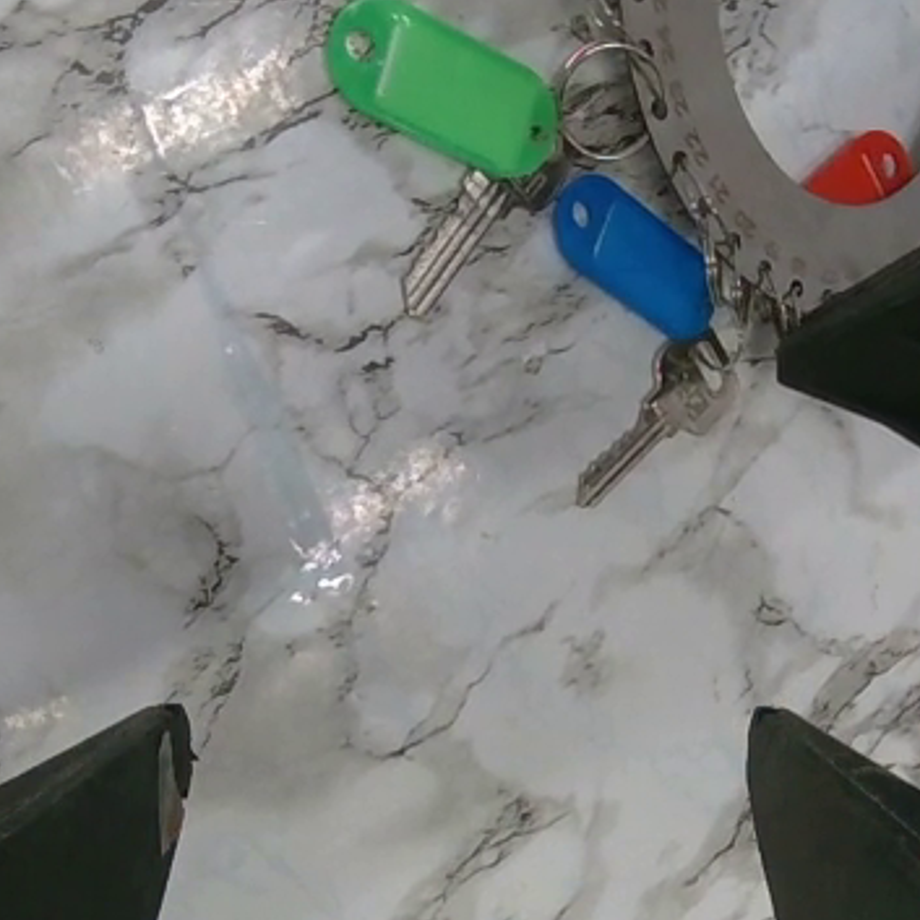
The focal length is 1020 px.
1. If this photo were rotated 90 degrees counterclockwise, would the blue key seen at (624, 248) end up below or above the green key seen at (415, 74)?
Above
2. Would the blue key seen at (624, 248) survive a crop that discards the left half of the image?
Yes
